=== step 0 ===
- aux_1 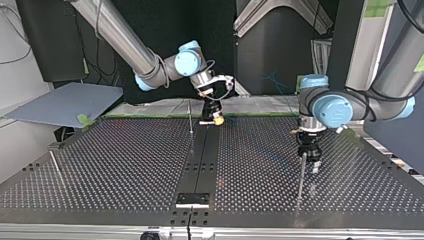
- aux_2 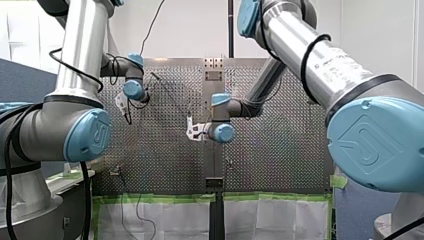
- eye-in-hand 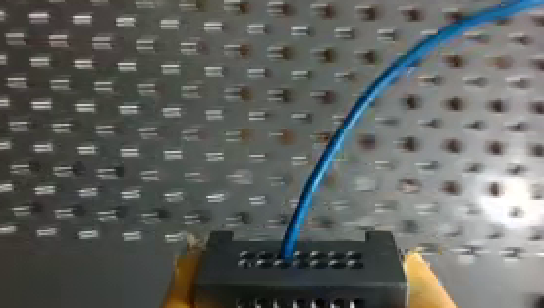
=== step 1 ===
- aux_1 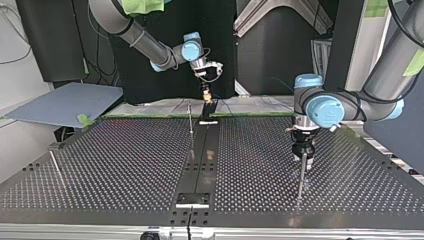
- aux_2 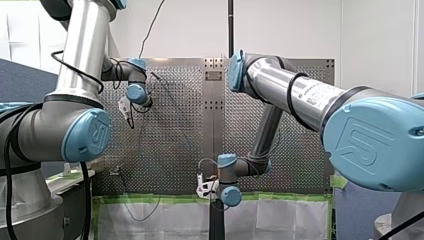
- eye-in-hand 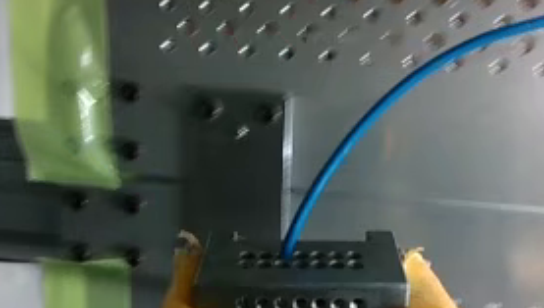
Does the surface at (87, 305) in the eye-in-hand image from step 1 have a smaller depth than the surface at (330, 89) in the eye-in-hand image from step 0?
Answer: no
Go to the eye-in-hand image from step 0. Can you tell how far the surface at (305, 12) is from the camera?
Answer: 0.277 metres
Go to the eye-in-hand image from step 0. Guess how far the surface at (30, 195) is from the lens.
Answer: 0.282 metres
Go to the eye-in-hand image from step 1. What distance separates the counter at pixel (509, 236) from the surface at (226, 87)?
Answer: 0.159 metres
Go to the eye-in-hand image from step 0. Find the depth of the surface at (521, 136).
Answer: 0.276 metres
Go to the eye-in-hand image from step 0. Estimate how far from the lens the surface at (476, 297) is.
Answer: 0.277 metres
